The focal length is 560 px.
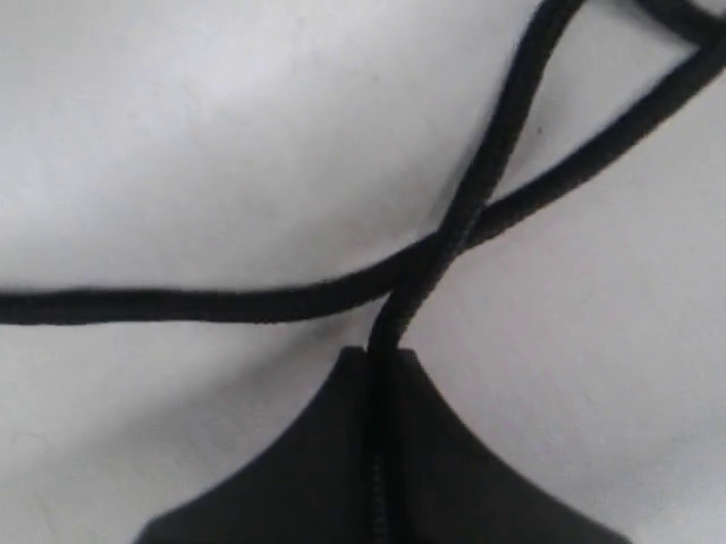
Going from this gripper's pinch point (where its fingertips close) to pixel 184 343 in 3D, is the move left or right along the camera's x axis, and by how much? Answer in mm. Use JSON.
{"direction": "left", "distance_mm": 42}

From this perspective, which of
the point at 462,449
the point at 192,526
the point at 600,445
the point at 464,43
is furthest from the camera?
the point at 600,445

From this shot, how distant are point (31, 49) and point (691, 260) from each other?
0.498ft

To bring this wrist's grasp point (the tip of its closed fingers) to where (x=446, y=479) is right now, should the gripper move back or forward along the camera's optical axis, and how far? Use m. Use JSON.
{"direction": "back", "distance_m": 0.051}

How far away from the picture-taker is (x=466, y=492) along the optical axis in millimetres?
66

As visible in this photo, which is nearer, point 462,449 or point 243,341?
point 462,449

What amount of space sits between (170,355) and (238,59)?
0.219ft

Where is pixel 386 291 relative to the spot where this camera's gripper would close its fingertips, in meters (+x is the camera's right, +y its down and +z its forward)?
(0.004, -0.024, 0.007)

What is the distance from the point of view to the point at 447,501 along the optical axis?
6.4 centimetres

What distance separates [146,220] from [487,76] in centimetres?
8.0

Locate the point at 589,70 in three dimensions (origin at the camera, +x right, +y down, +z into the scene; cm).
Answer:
(5.0, -3.9, 12.3)

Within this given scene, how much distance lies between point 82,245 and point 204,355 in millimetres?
36

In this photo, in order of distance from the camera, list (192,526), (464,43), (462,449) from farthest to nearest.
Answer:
(464,43), (462,449), (192,526)

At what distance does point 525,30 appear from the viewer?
0.12 metres

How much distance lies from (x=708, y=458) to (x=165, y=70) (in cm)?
16.2

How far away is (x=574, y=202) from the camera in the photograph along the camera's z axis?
130 millimetres

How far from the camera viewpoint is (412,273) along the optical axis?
126 mm

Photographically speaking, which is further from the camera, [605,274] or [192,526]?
[605,274]

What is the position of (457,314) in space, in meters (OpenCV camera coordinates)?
(0.023, 0.015, 0.133)

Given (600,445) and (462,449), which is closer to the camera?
(462,449)

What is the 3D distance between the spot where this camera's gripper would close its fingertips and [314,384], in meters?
0.02

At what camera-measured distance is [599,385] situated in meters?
0.14

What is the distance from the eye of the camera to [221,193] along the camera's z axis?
0.397 ft

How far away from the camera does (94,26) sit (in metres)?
0.11

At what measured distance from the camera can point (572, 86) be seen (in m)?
0.12

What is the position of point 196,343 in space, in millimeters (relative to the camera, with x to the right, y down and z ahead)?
(-38, 21, 128)

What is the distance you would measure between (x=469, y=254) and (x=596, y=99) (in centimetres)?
4.4
